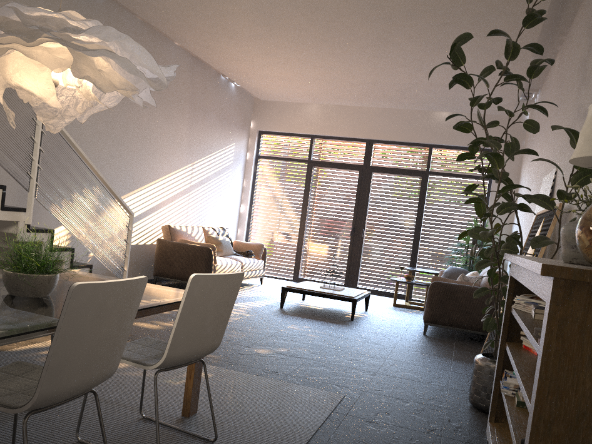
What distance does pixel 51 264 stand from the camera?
2.50 m

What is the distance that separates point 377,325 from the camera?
7.08 metres

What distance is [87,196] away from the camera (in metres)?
5.30

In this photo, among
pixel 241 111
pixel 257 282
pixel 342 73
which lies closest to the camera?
pixel 342 73

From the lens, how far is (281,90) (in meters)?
9.80

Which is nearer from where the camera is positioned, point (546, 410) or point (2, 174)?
point (546, 410)

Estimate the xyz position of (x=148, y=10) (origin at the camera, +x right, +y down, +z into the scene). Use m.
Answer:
(-1.72, -2.47, 6.59)

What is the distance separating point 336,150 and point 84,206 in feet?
20.9

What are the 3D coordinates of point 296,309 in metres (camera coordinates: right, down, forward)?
(0.01, 1.20, 7.57)

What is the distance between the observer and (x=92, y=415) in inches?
118

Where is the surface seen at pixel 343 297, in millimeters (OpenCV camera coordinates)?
(620, 999, 7237)

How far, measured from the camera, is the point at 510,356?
10.0 feet

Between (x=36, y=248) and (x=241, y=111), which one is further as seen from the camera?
(x=241, y=111)

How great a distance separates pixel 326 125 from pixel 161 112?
3678 mm

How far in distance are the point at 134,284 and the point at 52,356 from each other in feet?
1.30

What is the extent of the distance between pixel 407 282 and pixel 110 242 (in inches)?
199

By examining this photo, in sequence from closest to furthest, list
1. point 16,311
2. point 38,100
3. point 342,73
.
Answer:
point 16,311, point 38,100, point 342,73

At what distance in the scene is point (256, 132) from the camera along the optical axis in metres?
11.2

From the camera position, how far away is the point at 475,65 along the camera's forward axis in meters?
7.07

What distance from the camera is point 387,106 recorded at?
32.7 feet

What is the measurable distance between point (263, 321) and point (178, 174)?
11.0 ft

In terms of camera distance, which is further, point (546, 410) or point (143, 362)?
point (143, 362)

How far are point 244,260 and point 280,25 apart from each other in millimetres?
3886
